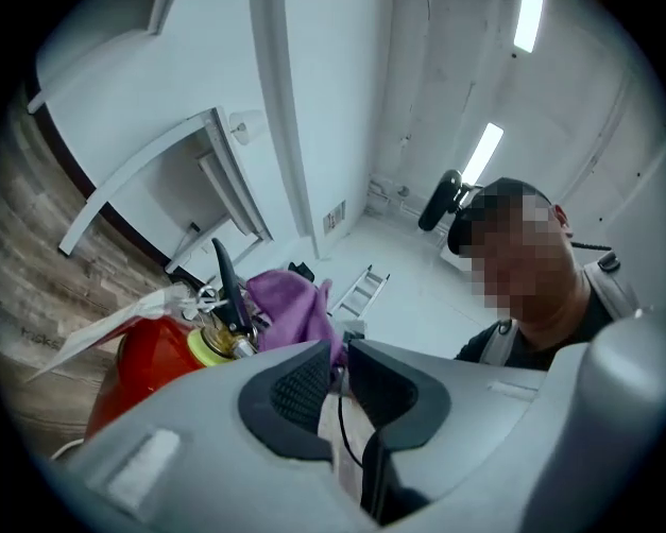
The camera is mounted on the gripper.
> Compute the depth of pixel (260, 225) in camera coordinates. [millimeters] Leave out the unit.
861
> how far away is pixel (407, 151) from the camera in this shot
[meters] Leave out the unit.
1.995
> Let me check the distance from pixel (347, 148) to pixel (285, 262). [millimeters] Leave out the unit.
1697
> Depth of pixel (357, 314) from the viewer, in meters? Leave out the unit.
2.238
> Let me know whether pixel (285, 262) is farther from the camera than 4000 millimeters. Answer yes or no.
no
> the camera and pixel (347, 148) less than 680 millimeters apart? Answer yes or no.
no
